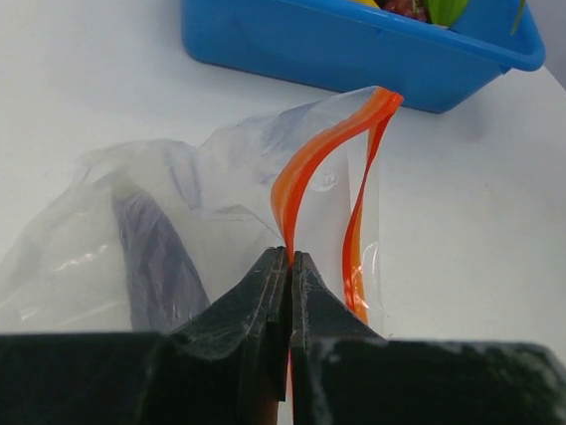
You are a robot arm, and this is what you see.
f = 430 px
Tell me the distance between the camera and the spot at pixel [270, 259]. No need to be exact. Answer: The depth is 13 cm.
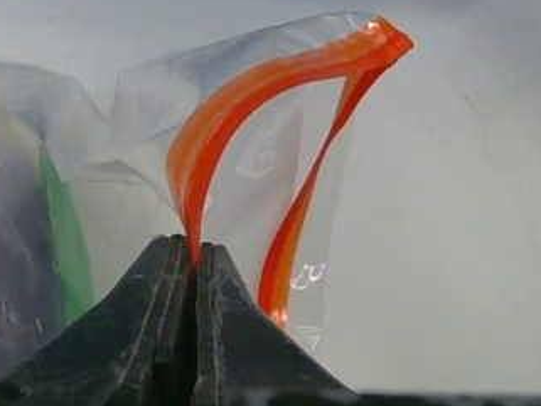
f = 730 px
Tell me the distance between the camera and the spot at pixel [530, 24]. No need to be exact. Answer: The depth is 61 cm.
